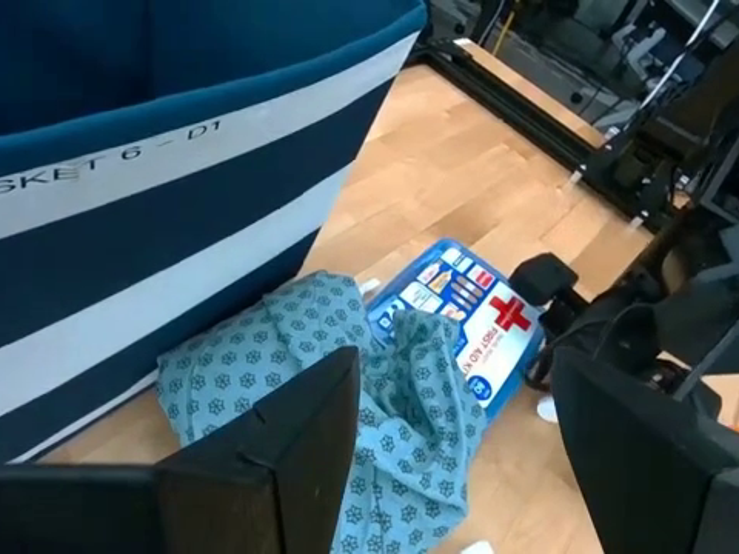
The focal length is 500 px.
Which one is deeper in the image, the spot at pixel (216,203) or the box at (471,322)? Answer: box at (471,322)
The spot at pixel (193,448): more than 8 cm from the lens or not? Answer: no
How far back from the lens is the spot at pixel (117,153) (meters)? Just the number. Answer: 0.162
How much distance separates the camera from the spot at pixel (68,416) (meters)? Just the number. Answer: 0.294
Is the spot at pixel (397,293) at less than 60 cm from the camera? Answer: yes
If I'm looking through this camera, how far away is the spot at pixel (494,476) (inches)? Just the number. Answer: 15.7
